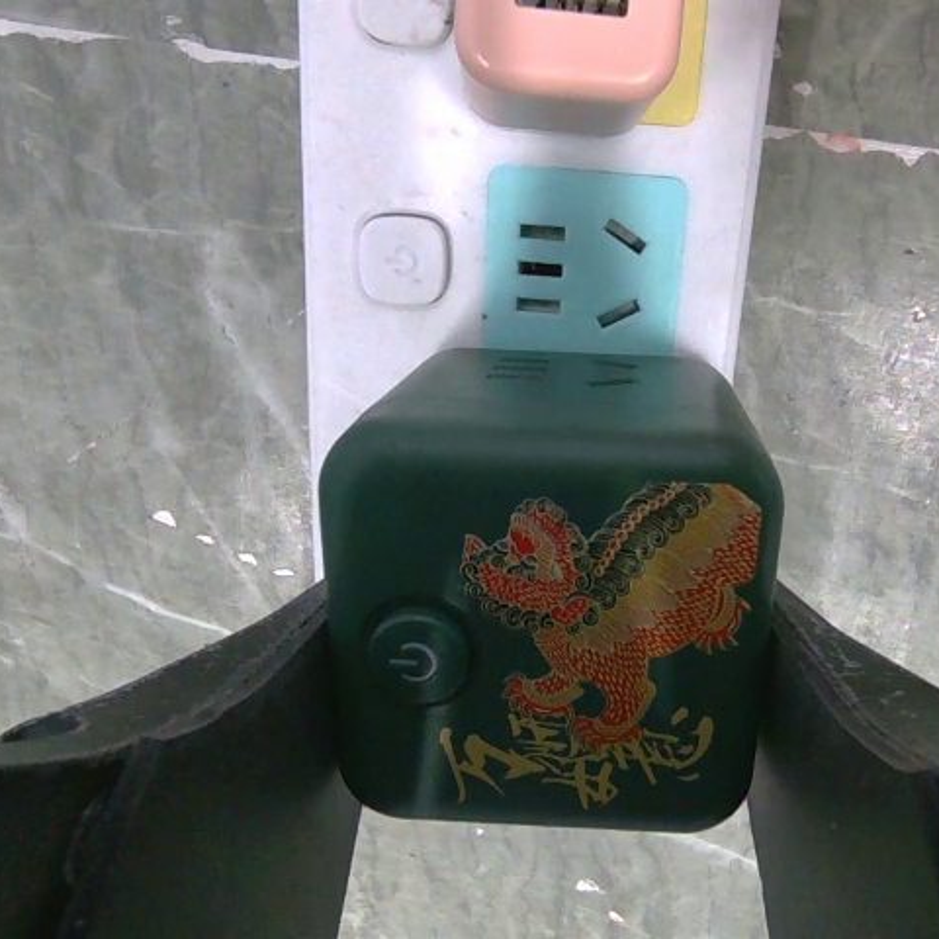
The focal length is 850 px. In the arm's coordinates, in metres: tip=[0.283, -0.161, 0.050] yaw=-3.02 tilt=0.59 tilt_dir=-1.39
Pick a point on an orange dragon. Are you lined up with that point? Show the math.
Orange dragon: at (619, 597)
Where the gripper would land: (561, 573)
Error right in the picture ≈ 0.010 m
Error up in the picture ≈ 0.017 m (as if seen from straight overhead; perspective puts the point's pixel below the landing spot)
Picture right, in the arm's axes = (cos(yaw), sin(yaw)) = (cos(-3.02), sin(-3.02)) = (-0.993, -0.121)
Picture up, in the arm's axes = (-sin(yaw), cos(yaw)) = (0.121, -0.993)
Move = error right · picture right + error up · picture up = 0.010 · (-0.993, -0.121) + 0.017 · (0.121, -0.993) = (-0.008, -0.018) m
Target = tip + move = (0.283, -0.161) + (-0.008, -0.018) = (0.275, -0.179) m
Length of the move = √((-0.008)² + (-0.018)²) = 0.01970 m
Lined up (within 0.02 m)? 0.01970 < 0.02, so yes
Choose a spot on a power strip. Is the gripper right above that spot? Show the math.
Power strip: at (411, 165)
Where the gripper would land: (561, 573)
Error right in the picture ≈ -0.026 m
Error up in the picture ≈ 0.069 m
Picture right, in the arm's axes = (cos(yaw), sin(yaw)) = (cos(-3.02), sin(-3.02)) = (-0.993, -0.121)
Picture up, in the arm's axes = (-sin(yaw), cos(yaw)) = (0.121, -0.993)
Move = error right · picture right + error up · picture up = -0.026 · (-0.993, -0.121) + 0.069 · (0.121, -0.993) = (0.034, -0.065) m
Target = tip + move = (0.283, -0.161) + (0.034, -0.065) = (0.317, -0.226) m
Length of the move = √(0.034² + (-0.065)²) = 0.073 m
Lined up (within 0.02 m)? 0.073 ≥ 0.02, so no
